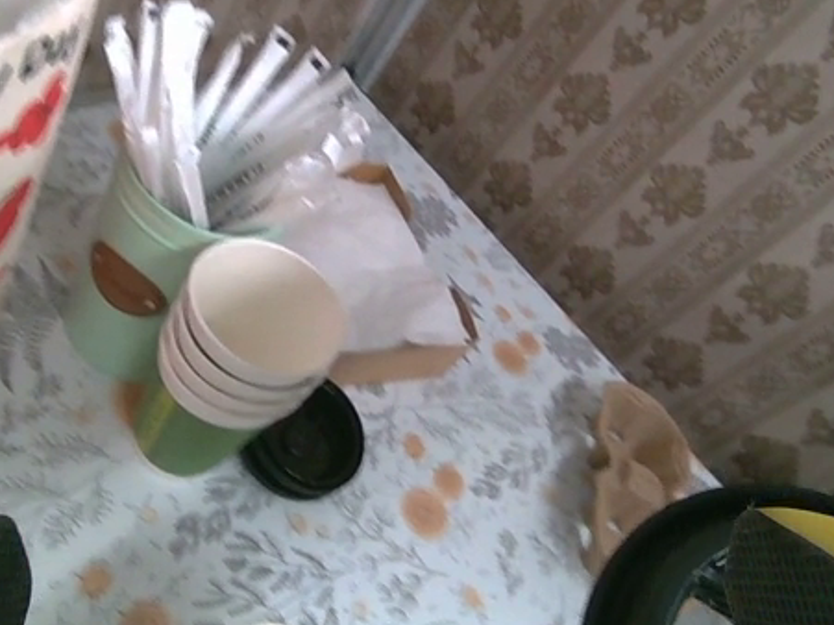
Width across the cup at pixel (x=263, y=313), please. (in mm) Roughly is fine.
about 86 mm
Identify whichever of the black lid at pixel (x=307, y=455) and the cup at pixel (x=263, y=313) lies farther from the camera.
the black lid
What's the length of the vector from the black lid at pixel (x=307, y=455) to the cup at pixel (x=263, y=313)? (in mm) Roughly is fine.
about 125 mm
